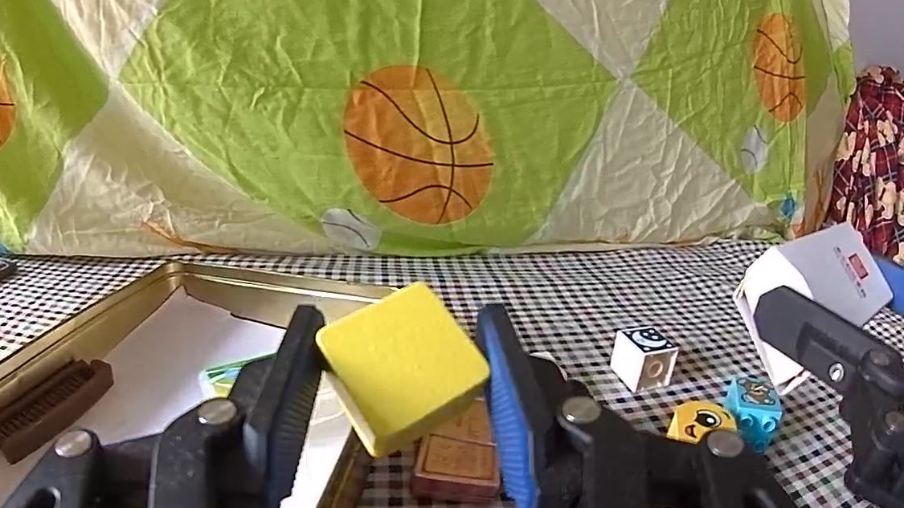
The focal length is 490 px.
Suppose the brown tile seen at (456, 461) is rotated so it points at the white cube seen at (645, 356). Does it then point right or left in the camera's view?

Right

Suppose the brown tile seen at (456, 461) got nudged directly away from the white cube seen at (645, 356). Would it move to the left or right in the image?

Left

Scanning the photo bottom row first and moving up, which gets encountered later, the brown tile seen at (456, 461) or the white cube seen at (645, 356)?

The white cube

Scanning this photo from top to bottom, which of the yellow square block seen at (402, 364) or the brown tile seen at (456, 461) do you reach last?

The brown tile

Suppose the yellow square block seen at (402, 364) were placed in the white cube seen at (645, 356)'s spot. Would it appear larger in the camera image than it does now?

No

